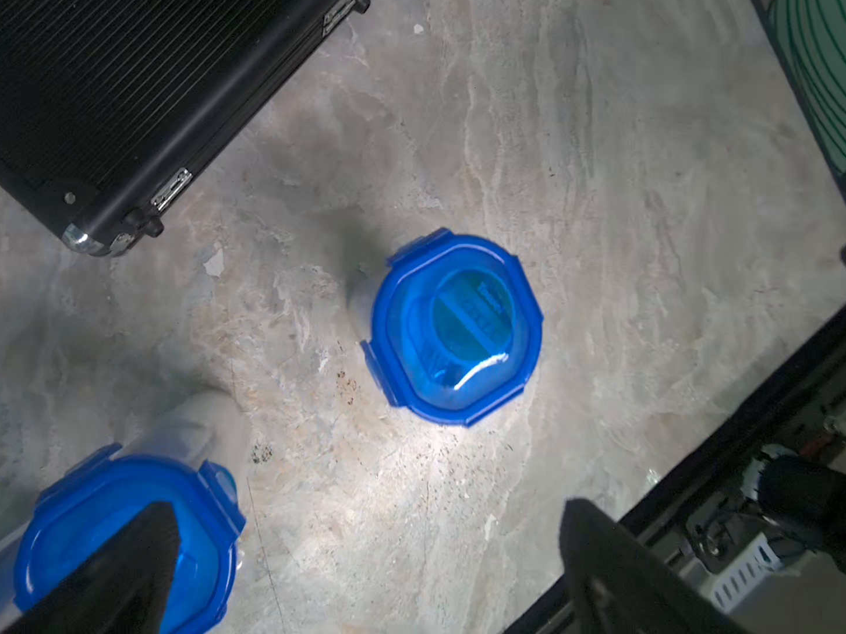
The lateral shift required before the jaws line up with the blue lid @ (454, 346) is 42 millimetres right.
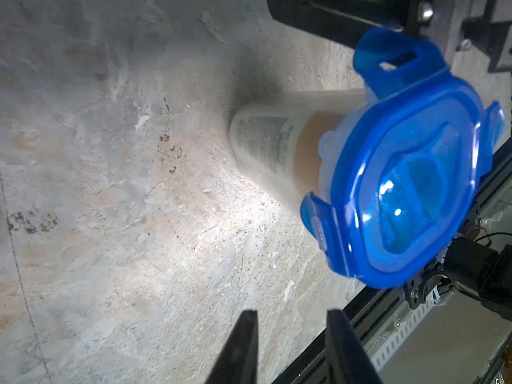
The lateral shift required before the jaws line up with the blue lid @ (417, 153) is 49 millimetres right.
